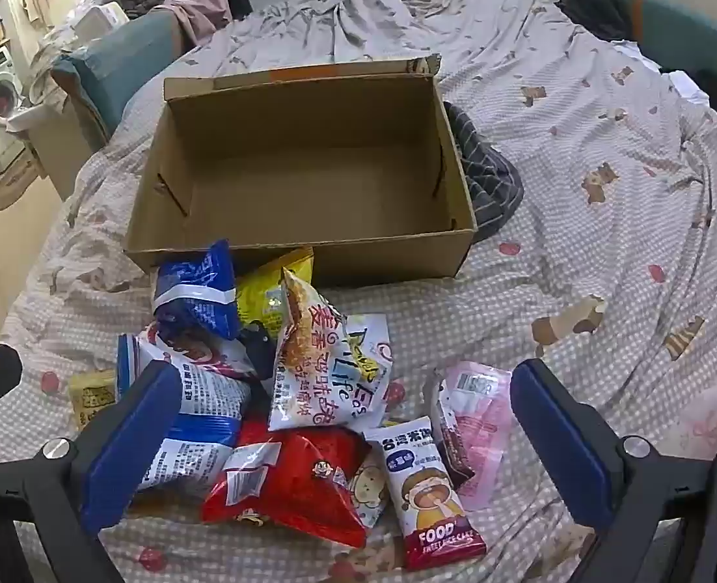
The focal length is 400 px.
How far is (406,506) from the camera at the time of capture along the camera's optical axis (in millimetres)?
209

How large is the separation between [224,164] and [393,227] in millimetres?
220

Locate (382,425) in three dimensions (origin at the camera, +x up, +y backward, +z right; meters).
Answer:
(-0.096, -0.275, 0.017)

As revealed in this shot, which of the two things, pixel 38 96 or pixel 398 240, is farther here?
pixel 38 96

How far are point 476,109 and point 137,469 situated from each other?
60.4 centimetres

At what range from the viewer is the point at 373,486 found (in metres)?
0.238

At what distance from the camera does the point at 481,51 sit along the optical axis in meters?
0.733

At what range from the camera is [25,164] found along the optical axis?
182.8 centimetres

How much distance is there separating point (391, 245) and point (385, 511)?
189 millimetres

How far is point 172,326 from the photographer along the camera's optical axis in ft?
0.894

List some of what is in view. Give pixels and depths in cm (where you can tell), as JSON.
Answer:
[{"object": "box", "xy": [297, 234]}, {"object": "bed", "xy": [655, 208], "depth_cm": 37.5}]

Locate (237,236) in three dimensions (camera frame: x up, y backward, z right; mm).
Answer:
(56, -404, -127)

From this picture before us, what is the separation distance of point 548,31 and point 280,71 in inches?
32.21

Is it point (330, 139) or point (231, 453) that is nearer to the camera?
point (231, 453)

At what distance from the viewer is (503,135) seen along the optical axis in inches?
19.31

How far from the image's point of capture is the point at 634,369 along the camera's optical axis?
25.9 cm

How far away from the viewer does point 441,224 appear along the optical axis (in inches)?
15.43

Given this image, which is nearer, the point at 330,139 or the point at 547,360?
the point at 547,360
